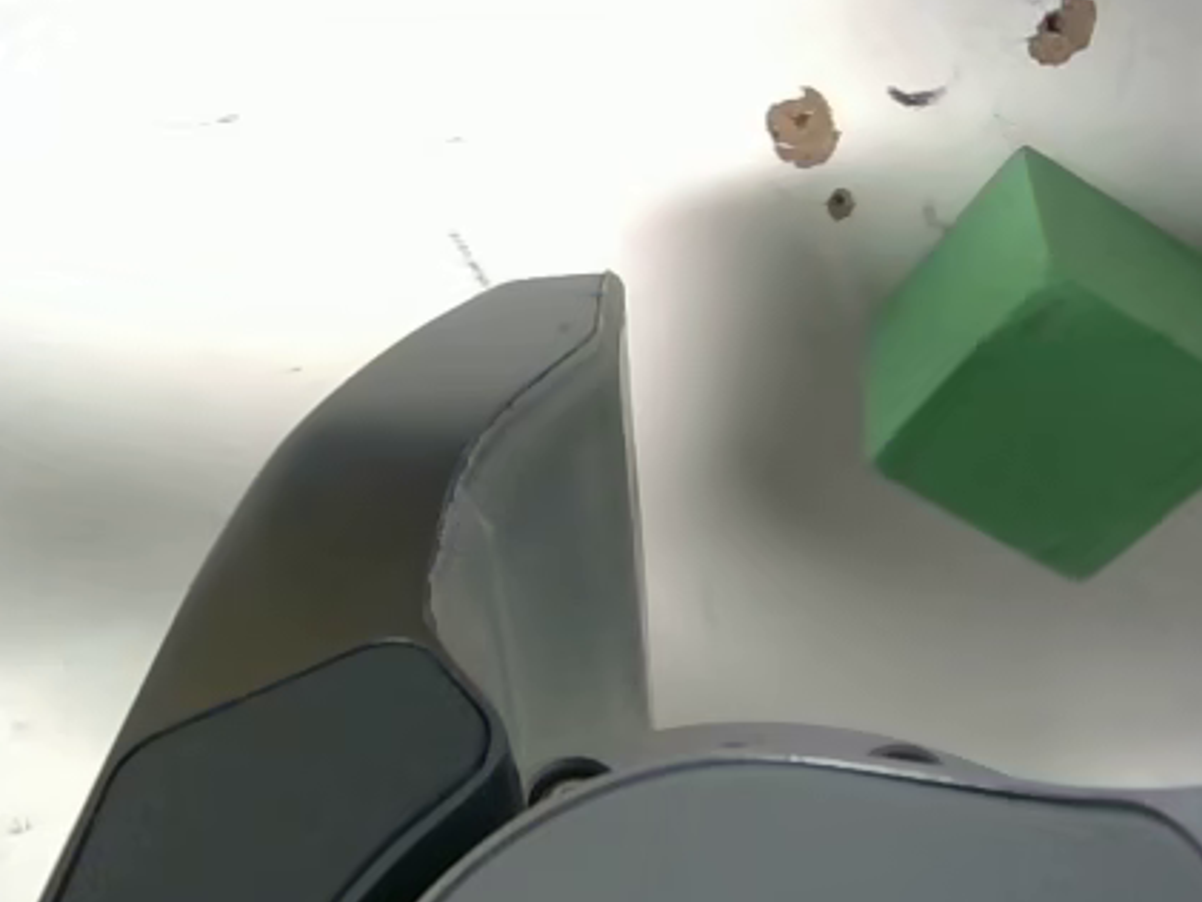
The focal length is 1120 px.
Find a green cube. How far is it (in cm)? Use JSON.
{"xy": [1066, 372], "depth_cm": 14.4}
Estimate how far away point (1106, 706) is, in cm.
23.8
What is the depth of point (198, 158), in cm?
20.2
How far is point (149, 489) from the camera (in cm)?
25.7
